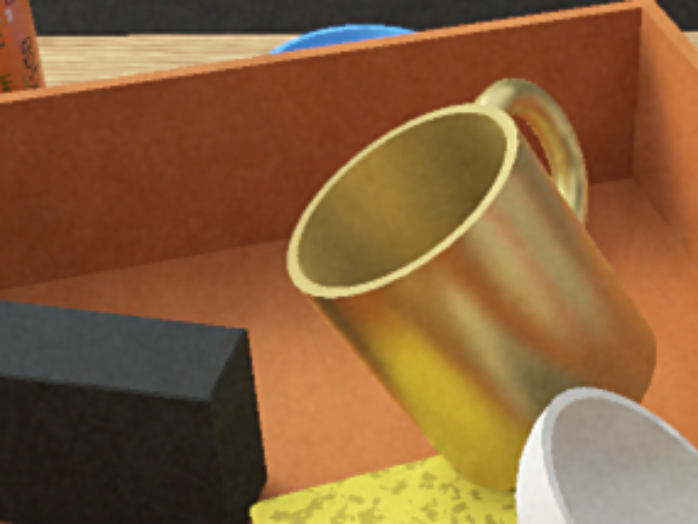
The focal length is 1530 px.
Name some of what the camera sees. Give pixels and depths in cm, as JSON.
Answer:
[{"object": "box", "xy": [104, 422], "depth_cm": 42.1}, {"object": "mug", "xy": [478, 292], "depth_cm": 36.5}]

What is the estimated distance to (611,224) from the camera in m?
0.56

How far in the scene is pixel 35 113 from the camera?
52.0 centimetres

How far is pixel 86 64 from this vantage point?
27.36 inches

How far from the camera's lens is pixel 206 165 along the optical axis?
0.55m

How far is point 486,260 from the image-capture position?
36.3 centimetres

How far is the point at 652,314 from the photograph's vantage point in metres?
0.52
